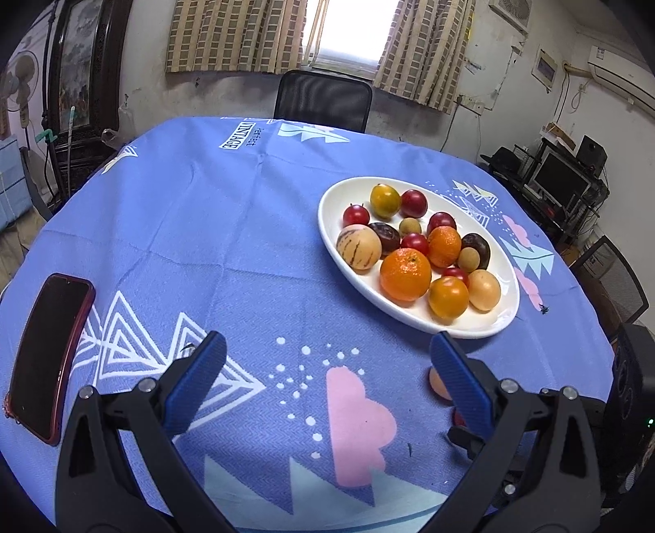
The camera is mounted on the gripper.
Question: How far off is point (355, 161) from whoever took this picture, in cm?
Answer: Estimated at 44.5 centimeters.

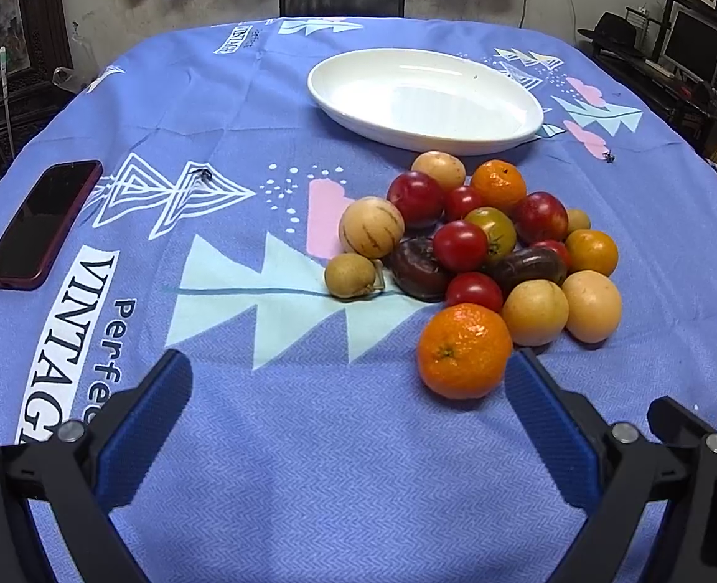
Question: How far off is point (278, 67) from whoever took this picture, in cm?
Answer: Estimated at 45.0 centimeters.

